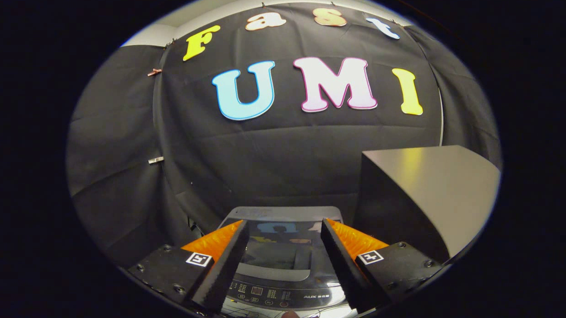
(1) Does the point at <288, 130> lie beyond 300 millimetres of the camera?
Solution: yes
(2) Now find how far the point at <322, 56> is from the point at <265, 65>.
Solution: 272 millimetres or so.
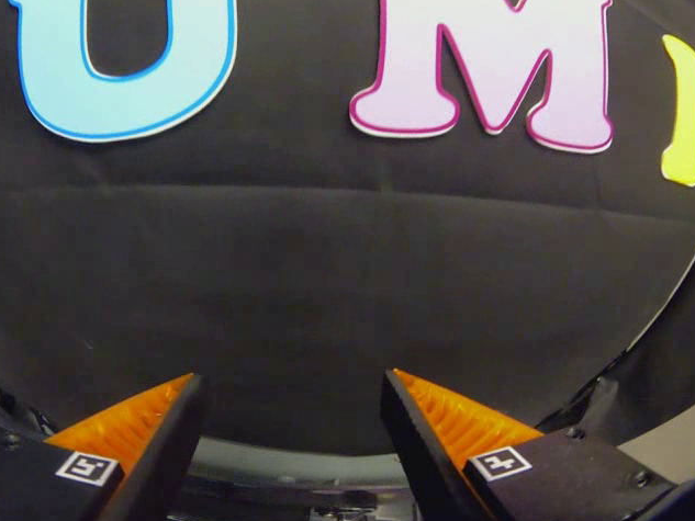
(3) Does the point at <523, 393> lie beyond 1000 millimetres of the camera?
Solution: no
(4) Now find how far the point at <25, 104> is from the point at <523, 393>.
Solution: 1025 millimetres or so.
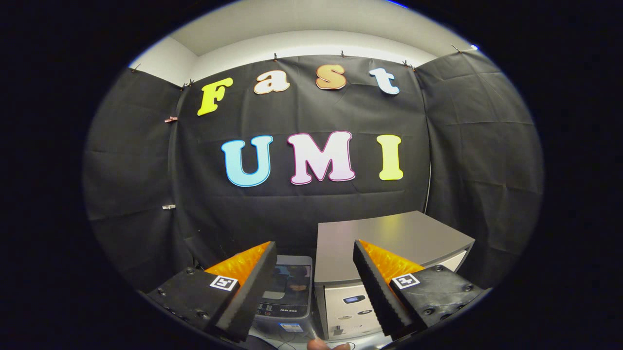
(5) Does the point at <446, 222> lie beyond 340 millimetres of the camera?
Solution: yes
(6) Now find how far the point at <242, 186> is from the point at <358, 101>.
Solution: 902 millimetres or so.
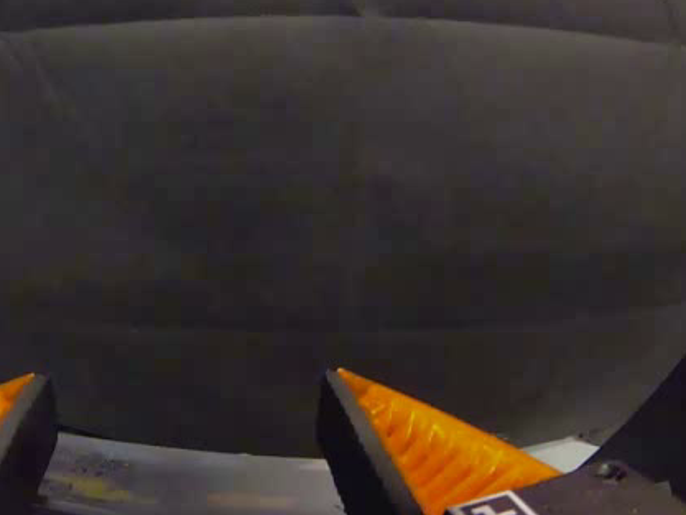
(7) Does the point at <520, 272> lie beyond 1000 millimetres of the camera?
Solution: no
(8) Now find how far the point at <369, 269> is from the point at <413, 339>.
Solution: 137 millimetres or so.
